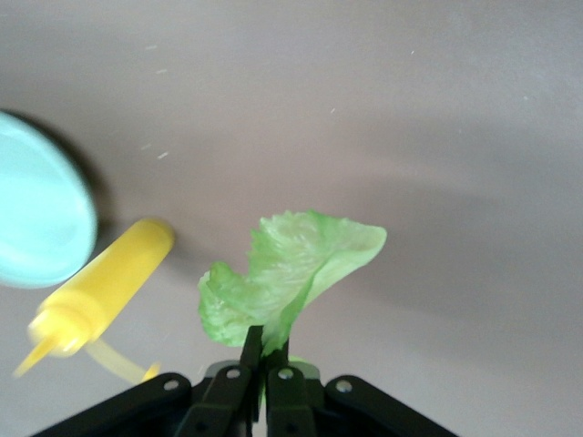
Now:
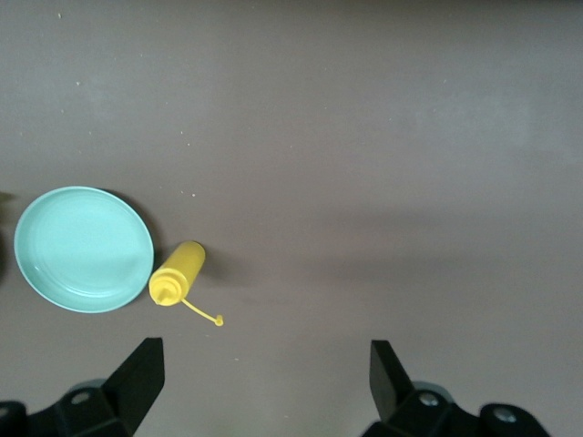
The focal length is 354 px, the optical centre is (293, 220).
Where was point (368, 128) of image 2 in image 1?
[474, 103]
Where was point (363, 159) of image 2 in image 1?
[448, 155]
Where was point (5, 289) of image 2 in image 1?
out of view
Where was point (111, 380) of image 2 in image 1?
on the gripper
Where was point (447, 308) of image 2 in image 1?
[497, 380]
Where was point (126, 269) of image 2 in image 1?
[63, 234]
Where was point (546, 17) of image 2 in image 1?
out of view
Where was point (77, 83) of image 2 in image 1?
out of view
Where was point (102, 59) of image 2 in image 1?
out of view
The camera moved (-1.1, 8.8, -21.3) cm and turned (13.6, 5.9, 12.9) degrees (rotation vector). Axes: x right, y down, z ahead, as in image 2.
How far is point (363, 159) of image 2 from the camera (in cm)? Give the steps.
Same point in image 1: (448, 155)
Lens distortion: small
Corrected for the turn = (448, 155) rotated by (-13.6, -5.9, -12.9) degrees = (395, 213)
Shift in y = 213 - 159 = 54 px
Pixels from centre = 213 - 220 = -7 px
Depth = (focal length * move down - pixels from centre * move ahead) / shift = (354 * 8.8 - (-7) * (-21.3)) / 54 = (3115.2 - 149.1) / 54 = 2966.1 / 54 = 54.9 cm
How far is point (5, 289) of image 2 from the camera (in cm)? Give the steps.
Same point in image 1: out of view, so can't triangulate
Depth by eye: about 55.3 cm
